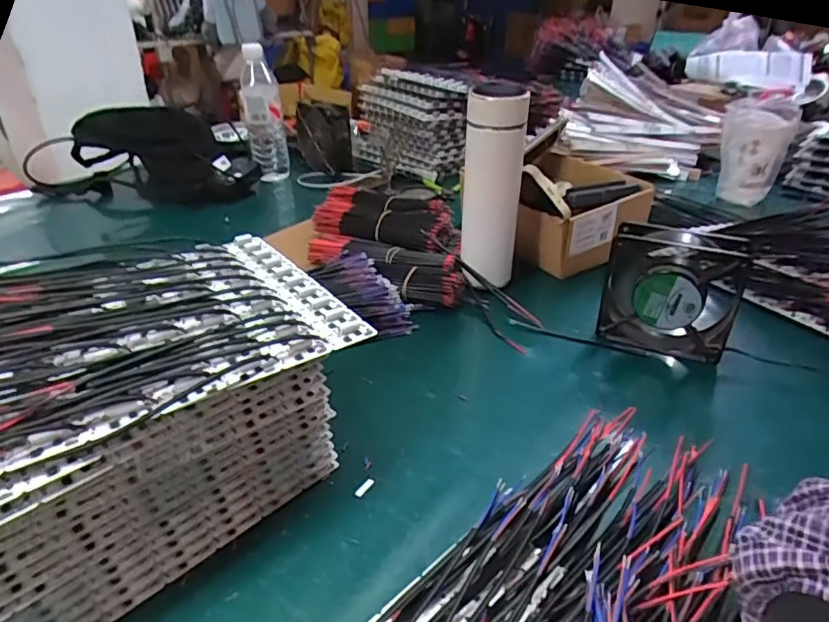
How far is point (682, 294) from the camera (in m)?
0.53
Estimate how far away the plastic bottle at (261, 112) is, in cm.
96.5
